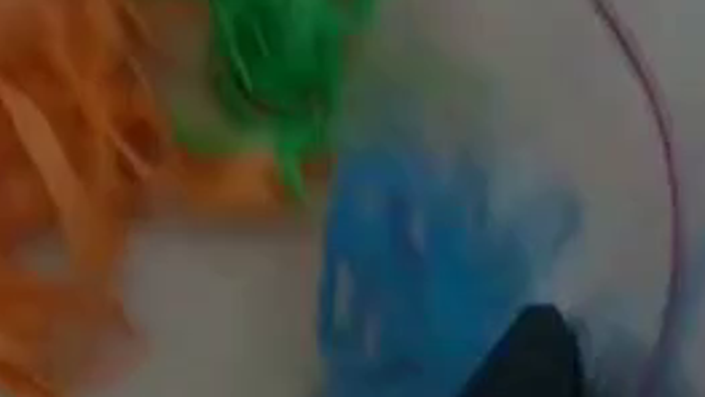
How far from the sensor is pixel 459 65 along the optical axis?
10.42 inches

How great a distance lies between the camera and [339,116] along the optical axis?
242 millimetres

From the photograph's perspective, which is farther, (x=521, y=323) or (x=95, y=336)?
(x=95, y=336)

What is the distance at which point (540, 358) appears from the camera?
8.7cm

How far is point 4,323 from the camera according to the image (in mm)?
210

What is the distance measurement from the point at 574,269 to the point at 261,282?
0.295 ft

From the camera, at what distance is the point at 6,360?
209 mm

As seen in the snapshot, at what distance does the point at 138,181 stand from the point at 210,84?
37 millimetres

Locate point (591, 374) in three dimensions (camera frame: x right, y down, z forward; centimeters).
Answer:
(2.4, 1.7, 8.4)

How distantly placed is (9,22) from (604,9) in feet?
0.582

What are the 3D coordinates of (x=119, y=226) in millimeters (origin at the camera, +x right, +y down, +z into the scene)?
(-56, 7, 223)

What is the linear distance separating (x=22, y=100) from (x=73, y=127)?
13mm

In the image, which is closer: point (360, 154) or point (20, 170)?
point (20, 170)

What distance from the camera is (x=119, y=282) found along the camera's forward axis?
0.737 feet

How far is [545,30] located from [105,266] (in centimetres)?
15.0

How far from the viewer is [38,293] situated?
8.47 inches

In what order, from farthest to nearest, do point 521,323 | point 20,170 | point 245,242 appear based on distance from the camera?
point 245,242
point 20,170
point 521,323

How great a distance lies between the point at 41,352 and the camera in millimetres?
213

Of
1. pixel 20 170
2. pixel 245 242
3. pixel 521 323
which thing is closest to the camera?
pixel 521 323

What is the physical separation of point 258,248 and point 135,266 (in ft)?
0.101

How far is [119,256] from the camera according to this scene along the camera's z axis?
22.4 cm

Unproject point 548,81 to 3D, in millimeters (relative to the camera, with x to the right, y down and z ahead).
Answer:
(62, -37, 268)

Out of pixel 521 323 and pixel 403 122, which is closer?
pixel 521 323
